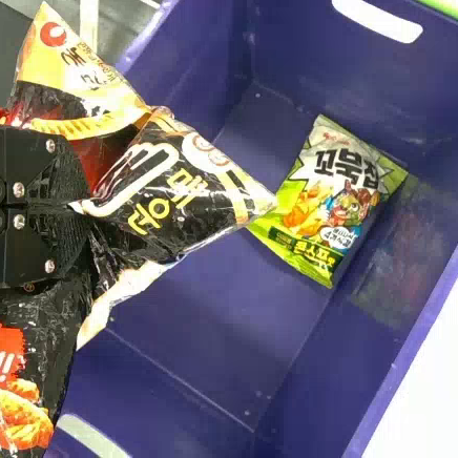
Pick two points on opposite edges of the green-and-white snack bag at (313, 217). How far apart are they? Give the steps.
Real size ≈ 12.6 cm
Edges: (284, 260), (365, 143)
Apparent size = √((365 − 284)² + (260 − 143)²) = 142 px
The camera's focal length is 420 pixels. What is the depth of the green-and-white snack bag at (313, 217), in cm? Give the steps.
Depth = focal length × real size / apparent size = 420 × 12.6 / 142 = 37.3 cm
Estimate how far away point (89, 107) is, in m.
0.16
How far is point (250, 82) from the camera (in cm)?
39.5
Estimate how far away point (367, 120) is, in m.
0.35
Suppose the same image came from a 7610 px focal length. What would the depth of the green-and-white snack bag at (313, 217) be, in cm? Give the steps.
Depth = focal length × real size / apparent size = 7610 × 12.6 / 142 = 675.3 cm
